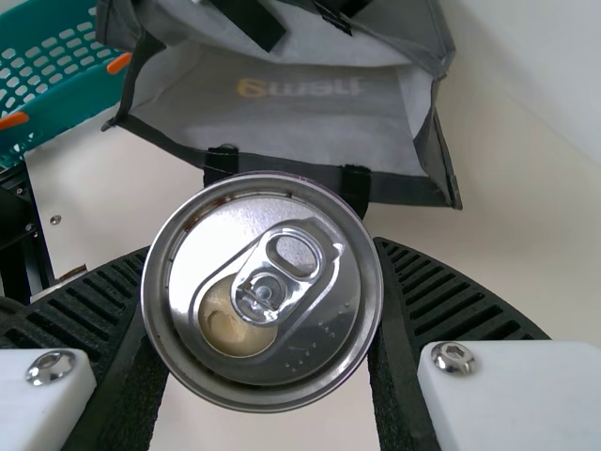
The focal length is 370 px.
[request] Are the camera and pixel (320, 310) separated by more than 0.05 metres?
[reply] Yes.
[request] What's the camera depth reading for pixel (569, 334)? Tell me briefly.
[reply] Measured from the camera, pixel (569, 334) is 0.339 metres away.
[request] Camera distance of pixel (565, 313)? Tell me briefly.
[reply] From where the picture was taken, pixel (565, 313) is about 0.347 metres away.
[request] Quick one: pixel (405, 80) or pixel (448, 300), which is farther out from the camera? Tell me briefly.
[reply] Checking pixel (448, 300) against pixel (405, 80), the farther from the camera turns out to be pixel (405, 80).
[request] Where along the depth axis is pixel (189, 243), counting from the camera? Tell me briefly.
[reply] From the lens, pixel (189, 243) is about 0.088 metres away.
[request] How far would I have to move to get from pixel (569, 334) to pixel (320, 310) in a straight line? Tell me briefly.
[reply] The distance of pixel (569, 334) from pixel (320, 310) is about 0.361 metres.
